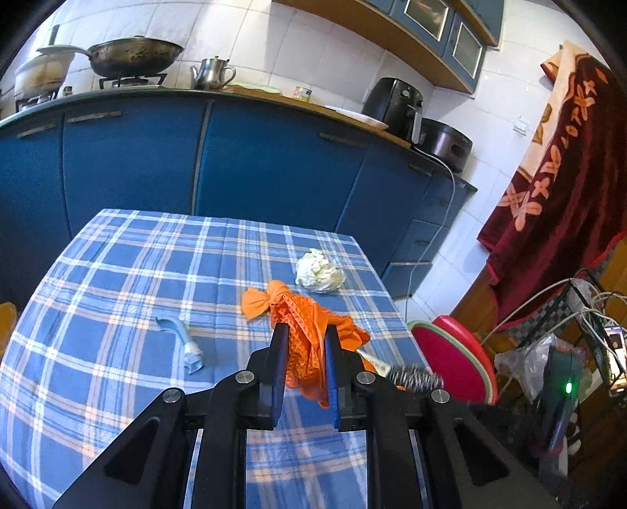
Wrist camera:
Operator: Which is at less depth: the small crumpled pale-blue scrap at (187,341) or the blue-and-white checked tablecloth at (117,274)?
Robot: The small crumpled pale-blue scrap sits closer.
Operator: Now find how far the orange rubber glove at (306,340) is from the blue-and-white checked tablecloth at (117,274). (in centimeters)
Robot: Roughly 28.9 cm in a straight line.
Operator: What's the additional depth of the spot at pixel (214,91) compared with the orange rubber glove at (306,340)? (in centimeters)
Robot: About 27.9 cm further away.
Operator: Which of the spot at pixel (424,187) and the spot at pixel (278,105) is at the greater distance from the camera?
Robot: the spot at pixel (424,187)
Operator: What's the depth of the spot at pixel (429,158) in this frame? (in centimeters)
Robot: The spot at pixel (429,158) sits about 85.7 cm away.
Operator: Need the farther of the spot at pixel (464,202) and the spot at pixel (253,182) from the camera.
Robot: the spot at pixel (464,202)
Operator: Give me the depth of the spot at pixel (409,76). (in centimeters)
Robot: Looks like 98.1 cm.
